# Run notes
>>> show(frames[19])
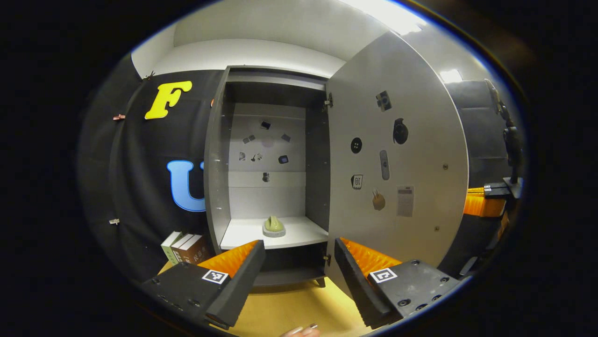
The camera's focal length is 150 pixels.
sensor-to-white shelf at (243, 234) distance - 46.4 centimetres
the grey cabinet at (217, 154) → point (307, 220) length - 49.4 centimetres
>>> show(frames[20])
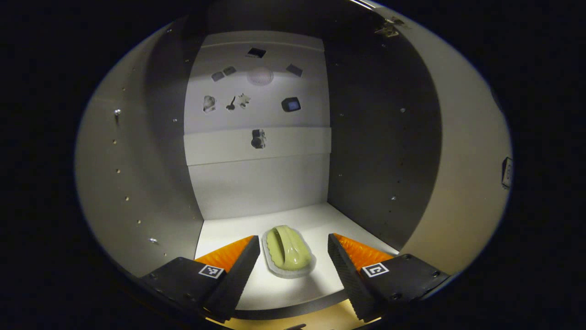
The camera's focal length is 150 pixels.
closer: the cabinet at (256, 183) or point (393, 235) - point (393, 235)
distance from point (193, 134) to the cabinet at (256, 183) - 20.5 centimetres
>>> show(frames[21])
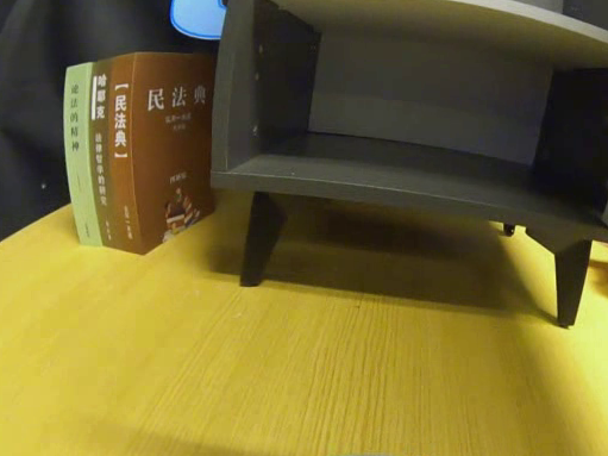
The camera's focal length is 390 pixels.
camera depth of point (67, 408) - 22.0 centimetres
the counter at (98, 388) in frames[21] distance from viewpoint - 24.4 centimetres
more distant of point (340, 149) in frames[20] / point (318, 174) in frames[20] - point (318, 174) in frames[20]
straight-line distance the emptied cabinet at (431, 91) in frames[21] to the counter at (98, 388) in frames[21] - 53.6 centimetres
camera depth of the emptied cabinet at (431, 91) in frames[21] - 47.5 centimetres
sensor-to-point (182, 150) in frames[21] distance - 48.4 centimetres
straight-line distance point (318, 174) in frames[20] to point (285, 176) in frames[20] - 9.4 centimetres
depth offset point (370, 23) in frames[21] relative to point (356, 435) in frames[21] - 16.1 centimetres
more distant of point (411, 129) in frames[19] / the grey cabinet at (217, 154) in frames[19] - the grey cabinet at (217, 154) in frames[19]
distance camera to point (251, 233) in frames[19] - 47.7 centimetres
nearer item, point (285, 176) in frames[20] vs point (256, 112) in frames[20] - point (256, 112) in frames[20]
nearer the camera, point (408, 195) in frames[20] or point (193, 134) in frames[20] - point (408, 195) in frames[20]
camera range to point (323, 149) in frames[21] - 41.7 centimetres
